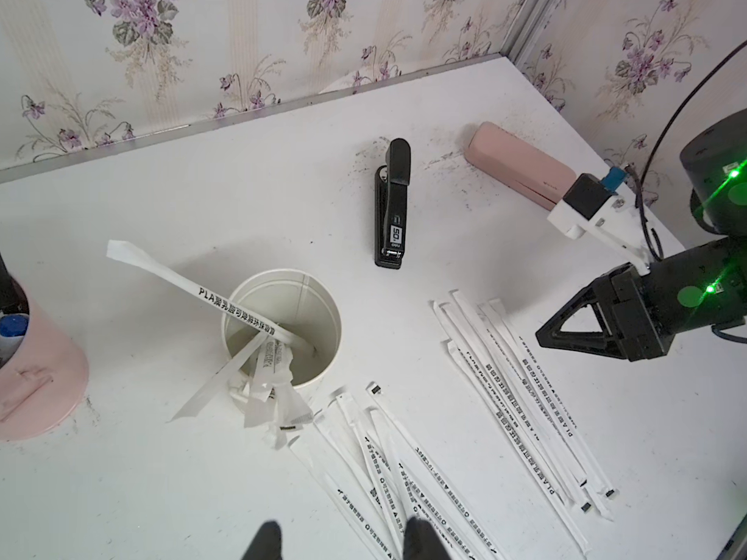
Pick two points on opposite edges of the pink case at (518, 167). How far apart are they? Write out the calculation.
Real size ≈ 7.0 cm
Edges: (508, 185), (531, 146)
Size in pixels = √((531 − 508)² + (185 − 146)²) = 45 px
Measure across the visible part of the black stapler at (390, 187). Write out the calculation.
Real size ≈ 15.1 cm
Edges: (386, 267), (394, 139)
Size in pixels = √((394 − 386)² + (267 − 139)²) = 128 px
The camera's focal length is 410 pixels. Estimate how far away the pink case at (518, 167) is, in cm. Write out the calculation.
Depth = focal length × real size / size in pixels = 410 × 7.0 / 45 = 63.8 cm
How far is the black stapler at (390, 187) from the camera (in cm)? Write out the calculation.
Depth = focal length × real size / size in pixels = 410 × 15.1 / 128 = 48.4 cm
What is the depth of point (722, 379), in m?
0.546
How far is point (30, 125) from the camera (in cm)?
44.6
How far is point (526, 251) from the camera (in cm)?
56.3
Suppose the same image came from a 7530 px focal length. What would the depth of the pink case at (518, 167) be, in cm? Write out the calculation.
Depth = focal length × real size / size in pixels = 7530 × 7.0 / 45 = 1171.3 cm
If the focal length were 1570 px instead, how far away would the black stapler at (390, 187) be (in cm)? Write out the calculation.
Depth = focal length × real size / size in pixels = 1570 × 15.1 / 128 = 185.2 cm
